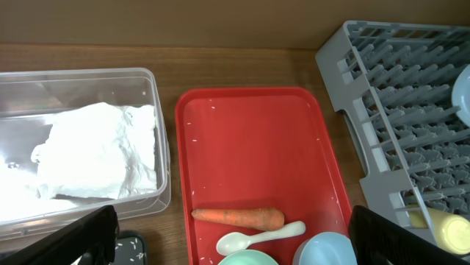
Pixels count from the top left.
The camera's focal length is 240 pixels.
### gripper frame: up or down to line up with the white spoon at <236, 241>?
down

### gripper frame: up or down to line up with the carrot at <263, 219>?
down

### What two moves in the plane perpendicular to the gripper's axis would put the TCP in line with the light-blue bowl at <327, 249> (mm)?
right: 155, down: 279

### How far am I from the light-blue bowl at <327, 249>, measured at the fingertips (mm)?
377

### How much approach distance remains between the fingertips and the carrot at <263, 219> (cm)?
20.3

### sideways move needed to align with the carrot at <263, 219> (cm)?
right: 4.3

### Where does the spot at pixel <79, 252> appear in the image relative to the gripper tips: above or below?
below

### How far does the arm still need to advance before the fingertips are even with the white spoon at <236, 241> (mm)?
188

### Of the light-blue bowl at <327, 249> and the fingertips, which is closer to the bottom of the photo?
the light-blue bowl at <327, 249>

